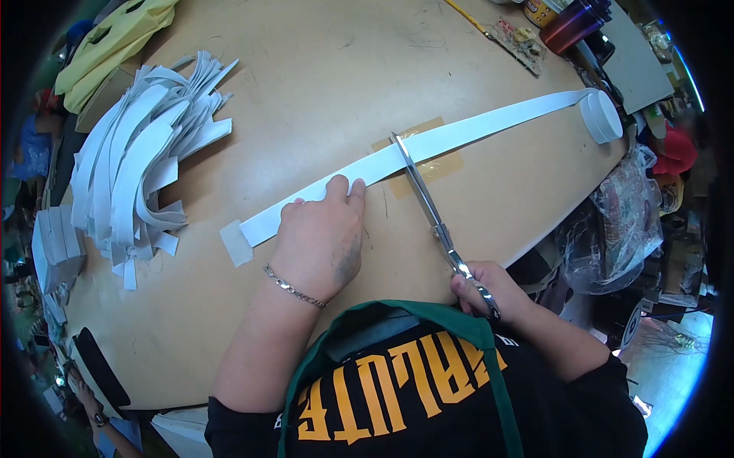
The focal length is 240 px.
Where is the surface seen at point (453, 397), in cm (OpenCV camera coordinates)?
(7.1, 13.1, 14.4)

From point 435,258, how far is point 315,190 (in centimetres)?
16.4

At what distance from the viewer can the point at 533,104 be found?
27.0cm

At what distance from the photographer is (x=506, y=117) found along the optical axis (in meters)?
0.27

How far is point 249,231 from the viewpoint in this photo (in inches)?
10.20

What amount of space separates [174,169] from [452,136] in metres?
0.34

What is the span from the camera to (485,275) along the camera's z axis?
0.764ft

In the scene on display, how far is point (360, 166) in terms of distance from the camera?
26.4 cm

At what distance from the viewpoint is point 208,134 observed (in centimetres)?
23.0

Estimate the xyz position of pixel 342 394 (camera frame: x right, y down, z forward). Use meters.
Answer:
(-0.019, 0.143, 0.174)

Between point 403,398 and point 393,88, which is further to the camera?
point 393,88

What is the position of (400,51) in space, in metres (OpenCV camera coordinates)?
(0.050, -0.256, 0.255)

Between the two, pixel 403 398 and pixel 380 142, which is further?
pixel 380 142

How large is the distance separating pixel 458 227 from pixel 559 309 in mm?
1138

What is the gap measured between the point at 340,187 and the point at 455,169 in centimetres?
15.3

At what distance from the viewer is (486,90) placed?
267mm

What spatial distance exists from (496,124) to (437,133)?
3.95 inches

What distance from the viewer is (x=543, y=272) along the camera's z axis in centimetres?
59.2

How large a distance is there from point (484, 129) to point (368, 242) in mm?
220

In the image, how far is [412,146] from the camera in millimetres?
263
